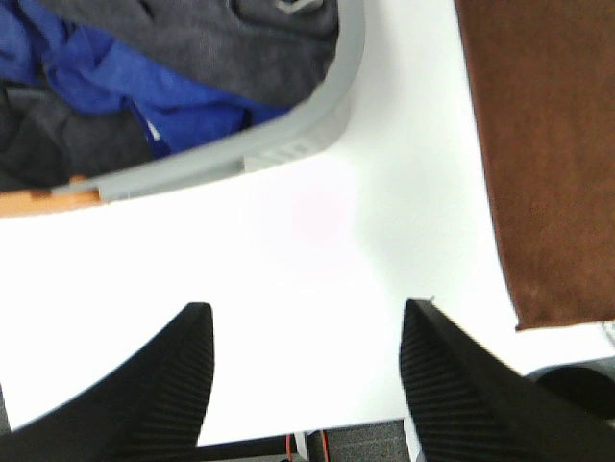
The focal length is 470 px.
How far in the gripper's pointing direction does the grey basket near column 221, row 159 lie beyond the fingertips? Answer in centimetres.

The gripper's remaining advance to be level with the grey basket near column 221, row 159 is 9.4 cm.

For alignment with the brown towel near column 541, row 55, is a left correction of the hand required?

no

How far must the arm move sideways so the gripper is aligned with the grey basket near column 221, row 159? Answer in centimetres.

The lateral move that lines the hand up with the grey basket near column 221, row 159 is 3.4 cm to the left.

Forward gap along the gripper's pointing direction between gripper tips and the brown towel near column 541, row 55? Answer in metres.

The forward distance from the fingertips along the gripper's pointing direction to the brown towel near column 541, row 55 is 0.265 m.

